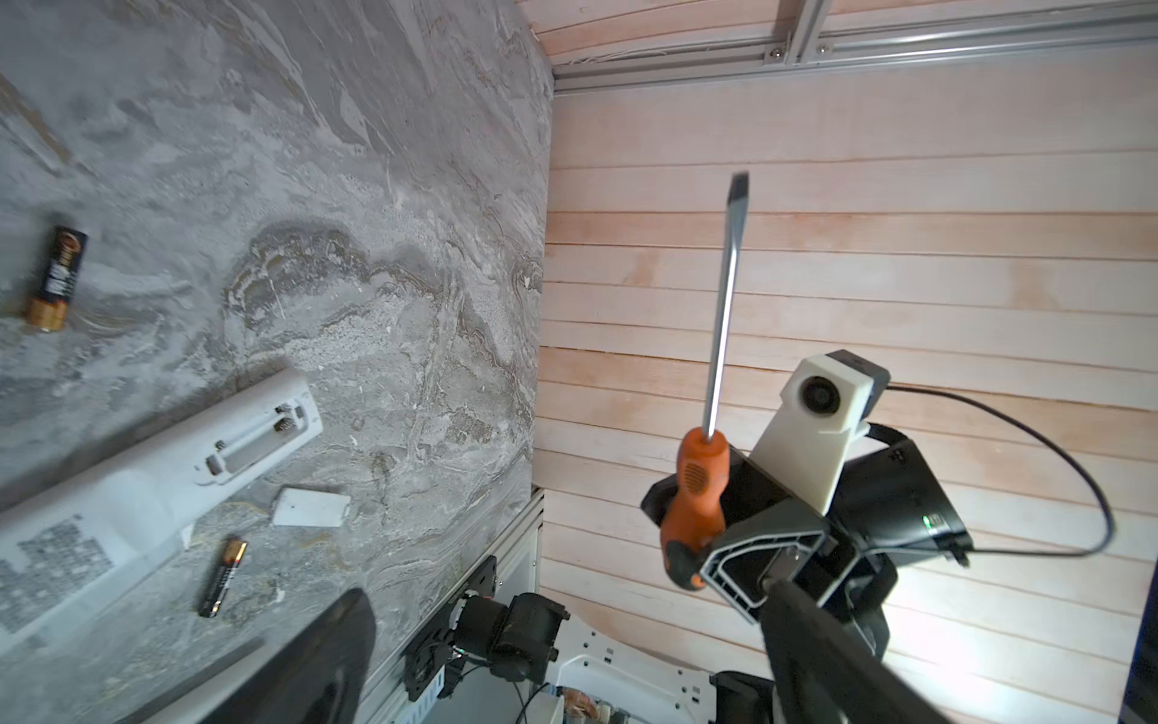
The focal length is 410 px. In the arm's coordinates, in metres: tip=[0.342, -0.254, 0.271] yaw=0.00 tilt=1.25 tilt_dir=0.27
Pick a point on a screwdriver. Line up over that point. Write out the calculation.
Screwdriver: at (693, 521)
Spot straight below the gripper: left of the picture
Offset right in the picture ≈ 0.109 m
Offset up in the picture ≈ -0.035 m
Picture right, in the arm's axes = (cos(yaw), sin(yaw)) = (cos(0.00), sin(0.00)) = (1.000, 0.000)
Picture up, in the arm's axes = (-sin(yaw), cos(yaw)) = (0.000, 1.000)
Move = offset right × picture right + offset up × picture up = 0.109 × (1.000, 0.000) + (-0.035) × (0.000, 1.000) = (0.109, -0.035) m
Goal = tip + move = (0.342, -0.254) + (0.109, -0.035) = (0.451, -0.289) m
Length of the move = √(0.109² + (-0.035)²) = 0.114 m
Already lined up (within 0.02 m)? 0.114 ≥ 0.02, so no
